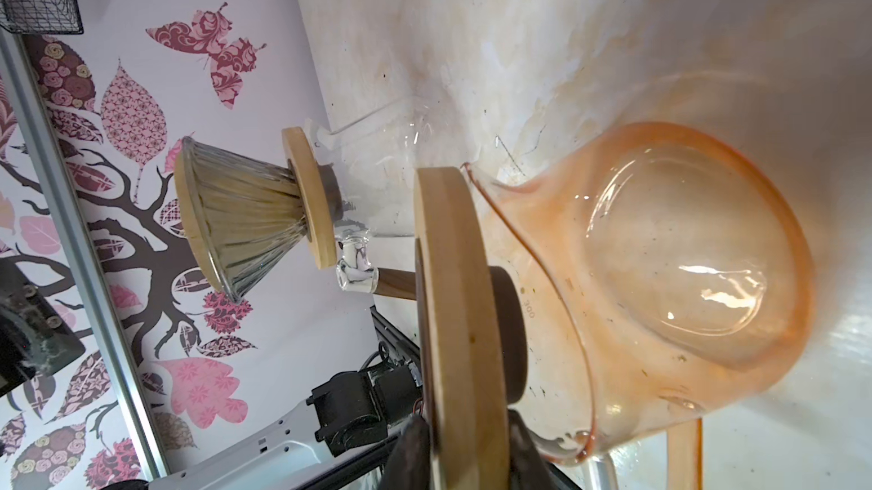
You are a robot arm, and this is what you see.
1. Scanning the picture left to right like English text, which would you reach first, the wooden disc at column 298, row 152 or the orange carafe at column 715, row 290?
The wooden disc
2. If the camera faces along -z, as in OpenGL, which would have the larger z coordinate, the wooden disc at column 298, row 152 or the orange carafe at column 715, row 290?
The orange carafe
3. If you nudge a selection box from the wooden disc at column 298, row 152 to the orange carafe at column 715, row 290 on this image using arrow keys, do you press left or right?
Right
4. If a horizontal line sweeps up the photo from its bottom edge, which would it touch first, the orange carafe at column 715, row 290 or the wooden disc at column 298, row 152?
The orange carafe
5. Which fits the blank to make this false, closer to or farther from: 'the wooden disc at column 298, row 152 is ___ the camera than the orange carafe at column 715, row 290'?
Closer to
